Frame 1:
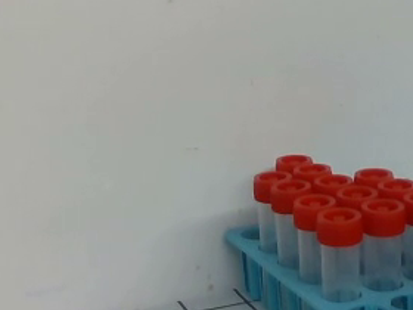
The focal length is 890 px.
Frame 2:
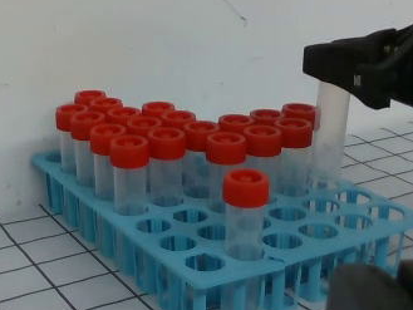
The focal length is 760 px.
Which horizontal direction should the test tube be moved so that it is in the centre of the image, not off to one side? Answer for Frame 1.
Left

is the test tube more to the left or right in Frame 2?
Left

